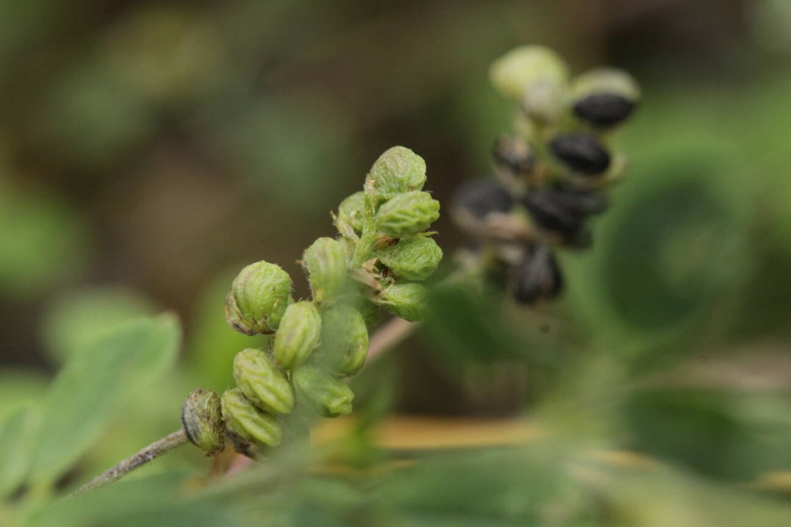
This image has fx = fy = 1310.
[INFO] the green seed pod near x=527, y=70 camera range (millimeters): 48
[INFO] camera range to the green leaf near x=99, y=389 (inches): 1.7
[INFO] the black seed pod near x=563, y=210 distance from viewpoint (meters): 0.046
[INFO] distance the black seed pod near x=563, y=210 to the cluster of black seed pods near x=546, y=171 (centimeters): 0.2
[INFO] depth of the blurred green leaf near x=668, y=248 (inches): 2.0
